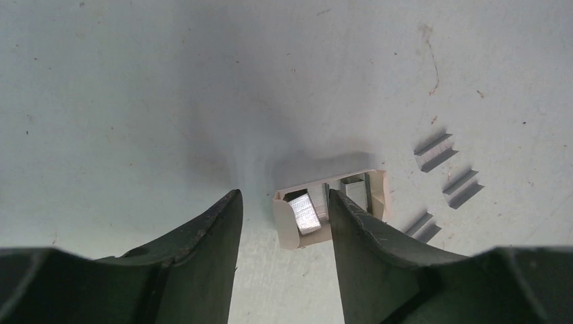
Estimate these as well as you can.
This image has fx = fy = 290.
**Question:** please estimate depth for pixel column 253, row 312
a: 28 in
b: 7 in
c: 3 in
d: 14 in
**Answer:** b

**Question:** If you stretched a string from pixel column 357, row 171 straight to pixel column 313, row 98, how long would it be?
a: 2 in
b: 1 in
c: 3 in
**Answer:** a

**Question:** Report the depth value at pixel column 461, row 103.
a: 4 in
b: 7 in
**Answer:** b

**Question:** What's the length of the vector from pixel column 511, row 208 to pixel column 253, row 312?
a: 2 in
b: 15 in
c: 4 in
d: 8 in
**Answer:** d

